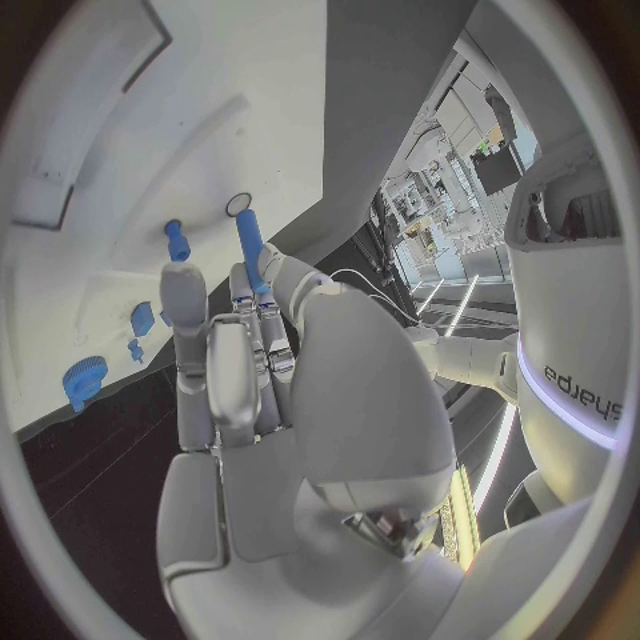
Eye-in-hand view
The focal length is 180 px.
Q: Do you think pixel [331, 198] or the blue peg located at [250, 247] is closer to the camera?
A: the blue peg located at [250, 247]
